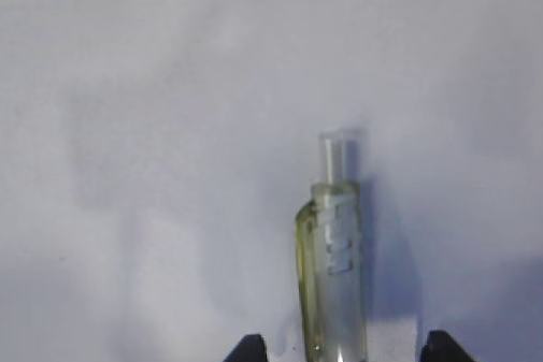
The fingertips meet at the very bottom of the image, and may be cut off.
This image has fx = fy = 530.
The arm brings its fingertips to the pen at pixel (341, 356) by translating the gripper 0.0 inches right, 0.1 inches down and 0.0 inches forward.
